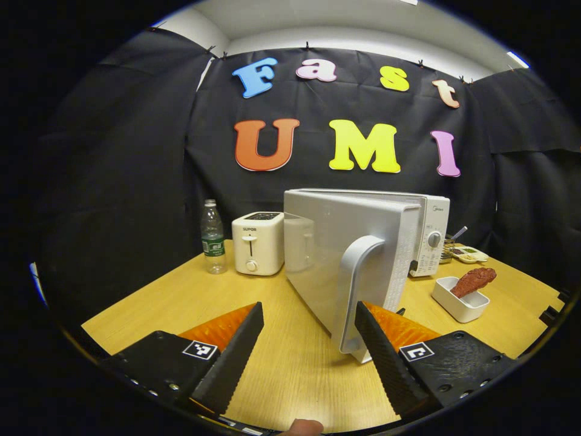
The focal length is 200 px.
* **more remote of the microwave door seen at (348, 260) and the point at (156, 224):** The point at (156, 224).
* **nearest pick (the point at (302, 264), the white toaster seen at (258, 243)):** The point at (302, 264).
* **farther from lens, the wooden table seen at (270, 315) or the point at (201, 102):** The point at (201, 102).
